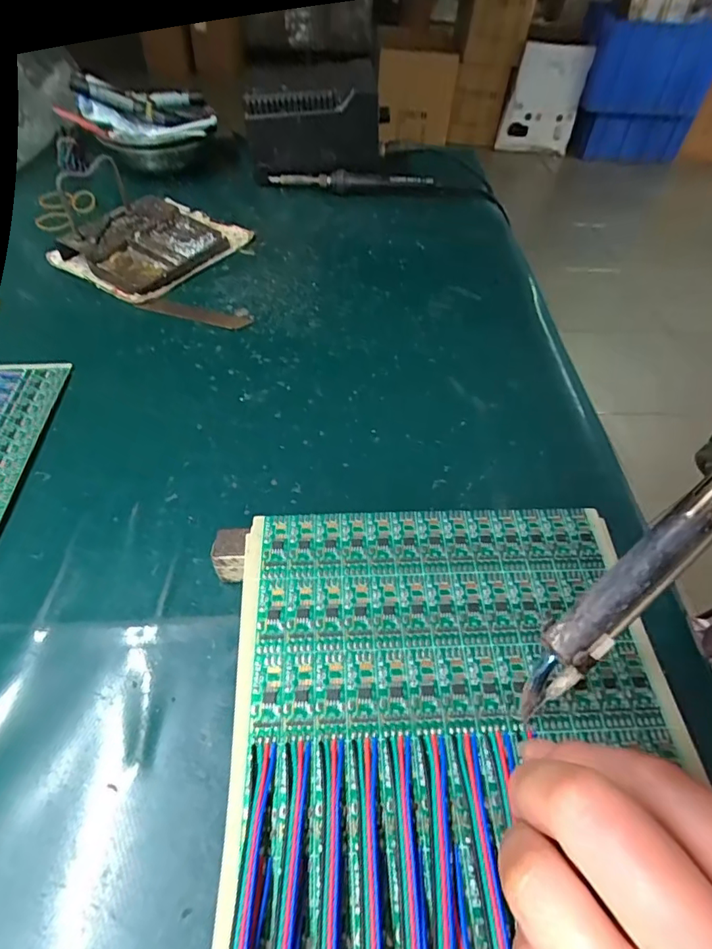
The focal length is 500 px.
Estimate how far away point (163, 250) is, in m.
0.449
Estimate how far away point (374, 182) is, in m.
0.553
